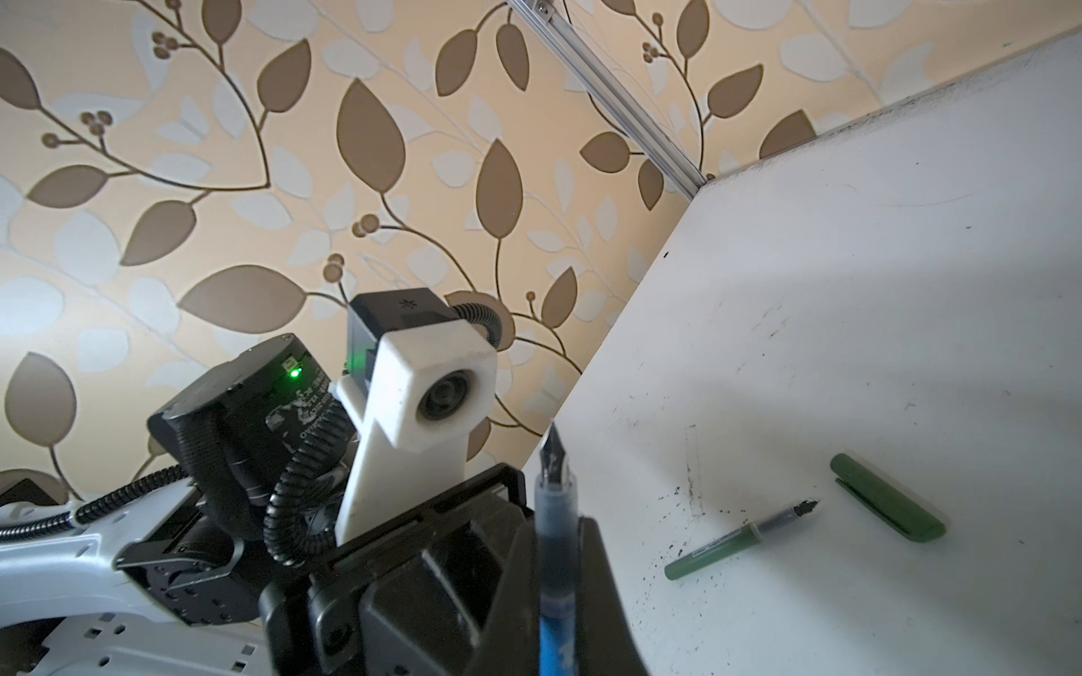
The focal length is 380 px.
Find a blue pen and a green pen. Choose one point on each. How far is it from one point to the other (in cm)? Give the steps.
Blue pen: at (558, 494), depth ≈ 8.6 cm
Green pen: at (749, 533), depth ≈ 25.8 cm
Offset across the image ≈ 16.3 cm
Depth offset = 25.8 − 8.6 = 17.2 cm
Total distance = √(offset across the image² + depth offset²) = √(16.3² + 17.2²) = 23.7 cm
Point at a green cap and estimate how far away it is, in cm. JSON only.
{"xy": [907, 517], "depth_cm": 19.8}
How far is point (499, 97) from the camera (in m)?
0.641
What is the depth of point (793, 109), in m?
0.508
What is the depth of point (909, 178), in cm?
33.1
